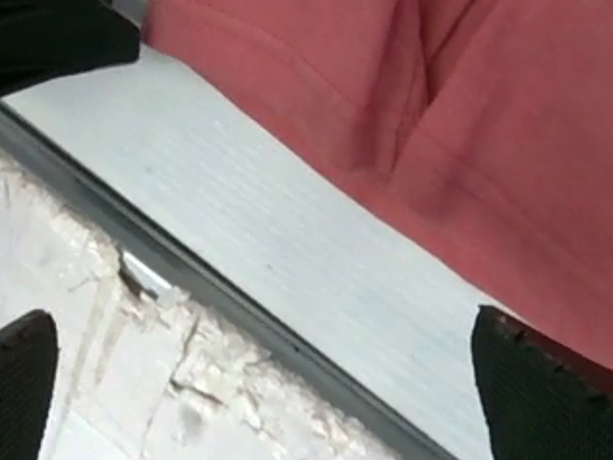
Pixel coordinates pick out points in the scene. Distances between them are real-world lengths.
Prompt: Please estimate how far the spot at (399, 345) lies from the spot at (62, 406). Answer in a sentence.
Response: From the spot at (399, 345) to the spot at (62, 406) it is 16.6 cm.

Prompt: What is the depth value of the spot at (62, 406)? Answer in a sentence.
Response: In this image, the depth of the spot at (62, 406) is roughly 33.6 cm.

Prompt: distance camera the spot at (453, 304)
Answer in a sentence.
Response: Relative to the camera, the spot at (453, 304) sits at a depth of 24.3 cm.

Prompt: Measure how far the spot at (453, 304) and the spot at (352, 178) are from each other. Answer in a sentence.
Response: The actual distance between the spot at (453, 304) and the spot at (352, 178) is close to 5.1 cm.

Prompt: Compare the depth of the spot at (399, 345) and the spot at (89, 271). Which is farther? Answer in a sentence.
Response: Seen from the camera, of the spot at (399, 345) and the spot at (89, 271) the further one is the spot at (89, 271).

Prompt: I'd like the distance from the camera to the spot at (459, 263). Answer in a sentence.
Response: The spot at (459, 263) appears at a camera distance of 23.1 cm.

